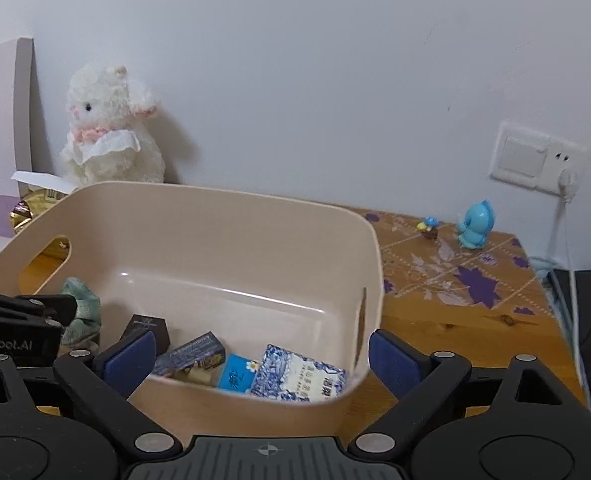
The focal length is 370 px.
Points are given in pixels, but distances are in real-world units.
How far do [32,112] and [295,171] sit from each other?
527 millimetres

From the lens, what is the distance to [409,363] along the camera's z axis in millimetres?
108

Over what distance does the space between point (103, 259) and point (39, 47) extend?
1.501ft

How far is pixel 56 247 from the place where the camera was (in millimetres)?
405

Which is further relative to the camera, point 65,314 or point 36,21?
point 36,21

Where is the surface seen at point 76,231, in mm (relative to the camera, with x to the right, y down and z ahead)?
(-224, -10, 338)

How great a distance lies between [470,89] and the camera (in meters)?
0.46

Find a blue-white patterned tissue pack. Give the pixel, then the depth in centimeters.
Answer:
(299,379), 24.9 centimeters

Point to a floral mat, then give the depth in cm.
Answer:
(455, 270), 46.0 cm

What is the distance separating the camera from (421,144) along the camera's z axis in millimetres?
515

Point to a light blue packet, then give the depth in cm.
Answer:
(237,372), 26.2 cm

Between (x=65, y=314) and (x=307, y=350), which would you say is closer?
(x=65, y=314)

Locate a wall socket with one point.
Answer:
(531, 157)

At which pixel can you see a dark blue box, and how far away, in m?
[192, 349], 0.298 m

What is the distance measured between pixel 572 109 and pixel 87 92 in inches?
28.07

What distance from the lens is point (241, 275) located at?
37.9 cm

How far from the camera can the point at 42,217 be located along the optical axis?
29.1cm

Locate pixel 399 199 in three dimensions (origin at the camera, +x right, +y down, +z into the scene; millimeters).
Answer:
(163, -64, 566)

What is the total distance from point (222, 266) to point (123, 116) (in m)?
0.27

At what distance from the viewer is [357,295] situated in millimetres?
316

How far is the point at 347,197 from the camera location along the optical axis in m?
0.58
